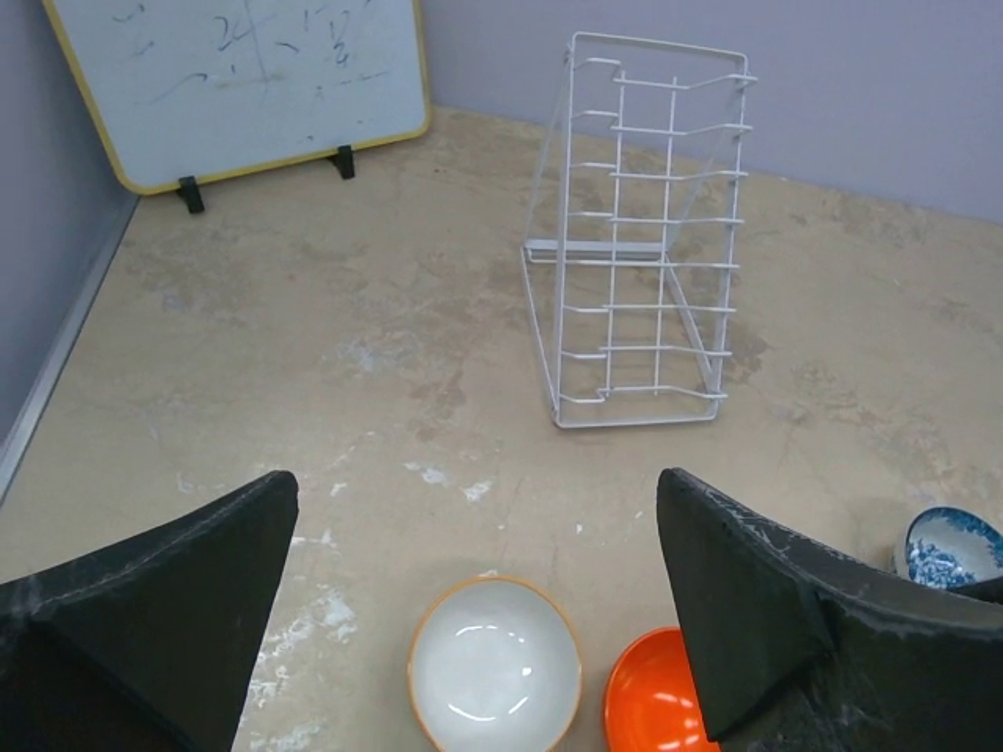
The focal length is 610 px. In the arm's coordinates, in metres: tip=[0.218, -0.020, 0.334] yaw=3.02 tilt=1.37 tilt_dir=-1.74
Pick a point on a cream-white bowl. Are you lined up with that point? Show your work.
Cream-white bowl: at (492, 665)
Going straight down, the gripper lands at: (397, 648)
Error right in the image ≈ 0.065 m
Error up in the image ≈ -0.010 m
Image right, in the arm's axes = (cos(yaw), sin(yaw)) = (cos(3.02), sin(3.02)) = (-0.993, 0.121)
Image up, in the arm's axes = (-sin(yaw), cos(yaw)) = (-0.121, -0.993)
Move = error right · image right + error up · image up = 0.065 · (-0.993, 0.121) + (-0.010) · (-0.121, -0.993) = (-0.063, 0.018) m
New position = tip + move = (0.218, -0.020) + (-0.063, 0.018) = (0.155, -0.002) m
Distance to move = √((-0.063)² + 0.018²) = 0.066 m
Lined up (within 0.02 m)? 0.066 ≥ 0.02, so no
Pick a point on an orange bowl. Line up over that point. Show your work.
Orange bowl: at (652, 712)
Going straight down, the gripper lands at: (397, 648)
Error right in the image ≈ 0.174 m
Error up in the image ≈ -0.039 m
Image right, in the arm's axes = (cos(yaw), sin(yaw)) = (cos(3.02), sin(3.02)) = (-0.993, 0.121)
Image up, in the arm's axes = (-sin(yaw), cos(yaw)) = (-0.121, -0.993)
Move = error right · image right + error up · image up = 0.174 · (-0.993, 0.121) + (-0.039) · (-0.121, -0.993) = (-0.168, 0.060) m
New position = tip + move = (0.218, -0.020) + (-0.168, 0.060) = (0.050, 0.040) m
Distance to move = √((-0.168)² + 0.060²) = 0.178 m
Lined up to begin with (within 0.02 m)? 0.178 ≥ 0.02, so no
